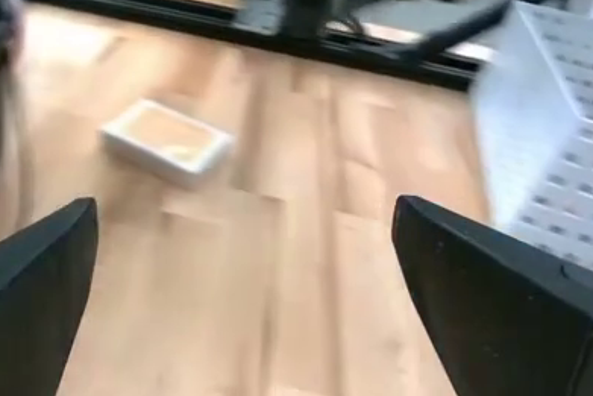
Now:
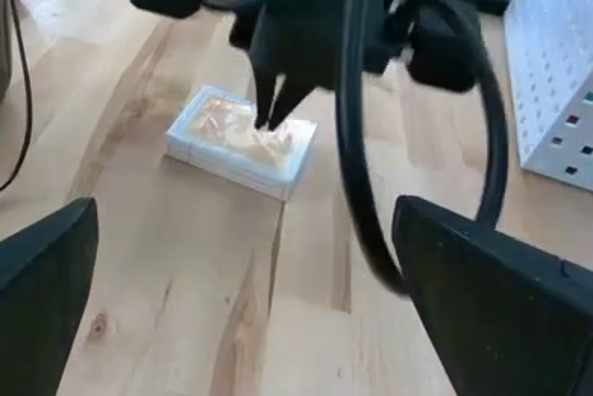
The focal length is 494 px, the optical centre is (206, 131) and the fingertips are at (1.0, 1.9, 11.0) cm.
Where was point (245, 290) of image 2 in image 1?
[237, 379]
